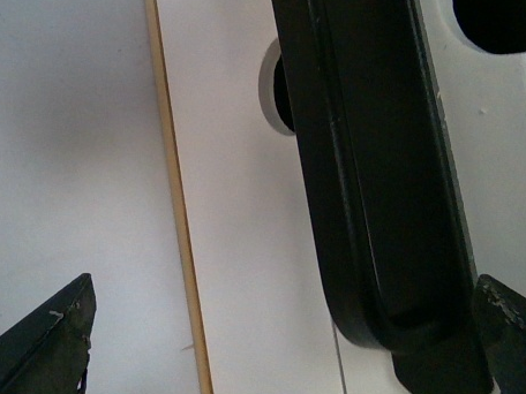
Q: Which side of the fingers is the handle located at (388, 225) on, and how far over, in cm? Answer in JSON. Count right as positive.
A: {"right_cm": 2.9}
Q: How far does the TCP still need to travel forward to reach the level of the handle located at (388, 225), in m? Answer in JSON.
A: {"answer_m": 0.017}
